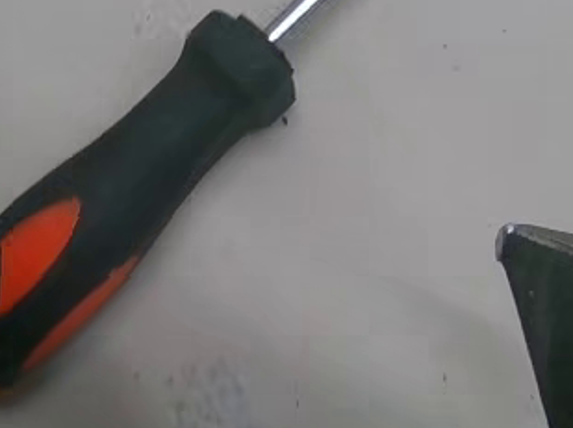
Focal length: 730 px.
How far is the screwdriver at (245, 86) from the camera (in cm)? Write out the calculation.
Physical size: about 2.2 cm
Opposite edges: (191, 31), (277, 118)
Size in the image = sqrt((277 - 191)^2 + (118 - 31)^2) = 122 px
Distance from the camera = focal length * physical size / size in the image = 730 * 2.2 / 122 = 13.2 cm
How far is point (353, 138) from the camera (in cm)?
13.8
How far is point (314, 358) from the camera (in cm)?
13.3
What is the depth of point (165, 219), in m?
0.132
